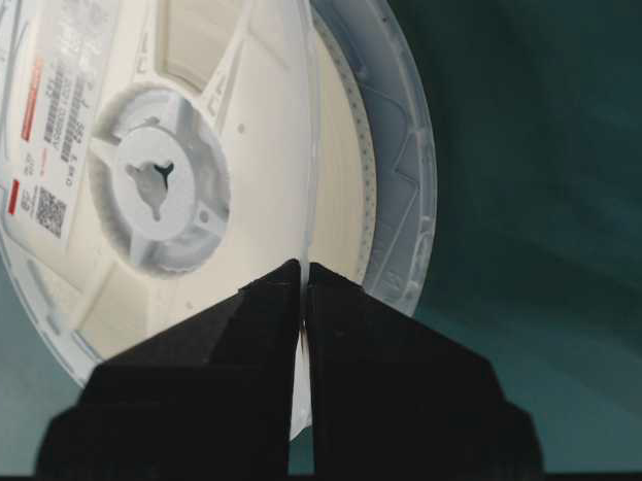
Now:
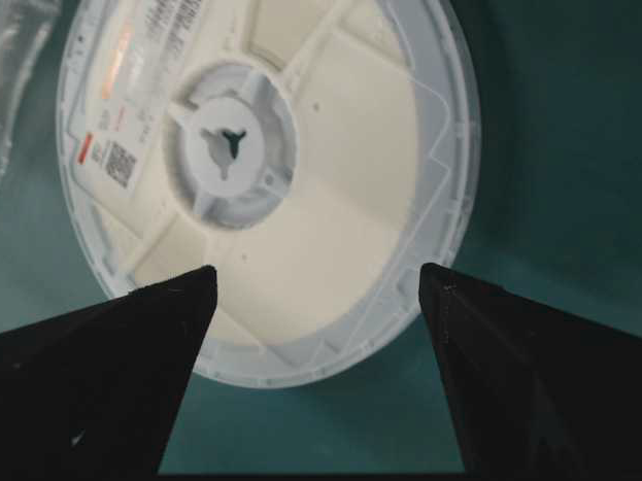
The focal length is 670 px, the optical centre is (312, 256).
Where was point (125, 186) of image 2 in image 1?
[58, 236]
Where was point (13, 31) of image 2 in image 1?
out of view
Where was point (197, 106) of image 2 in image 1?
[120, 140]
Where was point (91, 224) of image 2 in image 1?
[29, 279]
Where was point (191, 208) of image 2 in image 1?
[127, 255]
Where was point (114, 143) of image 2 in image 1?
[42, 189]
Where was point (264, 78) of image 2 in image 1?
[185, 102]
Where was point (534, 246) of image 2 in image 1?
[512, 271]
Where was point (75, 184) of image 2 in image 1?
[9, 238]
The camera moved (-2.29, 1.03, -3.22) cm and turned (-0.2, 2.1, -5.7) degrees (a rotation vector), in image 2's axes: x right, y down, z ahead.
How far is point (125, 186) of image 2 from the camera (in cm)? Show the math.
Same point in image 1: (58, 236)
Lens distortion: small
Corrected for the turn = (58, 236) rotated by (0.2, -2.1, 5.7) degrees = (33, 207)
Shift in x = 33 − 125 = -92 px
Pixels from centre = 33 − 312 = -279 px
Depth = (focal length × move right − pixels from centre × move ahead) ÷ shift = (670 × (-2.29) − (-279) × (-3.22)) ÷ (-92) = (-1534.3 − 898.38) ÷ (-92) = -2432.68 ÷ (-92) = 26.4 cm
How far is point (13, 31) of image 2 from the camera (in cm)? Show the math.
Same point in image 1: out of view, so can't triangulate
Estimated depth ≈ 30.1 cm
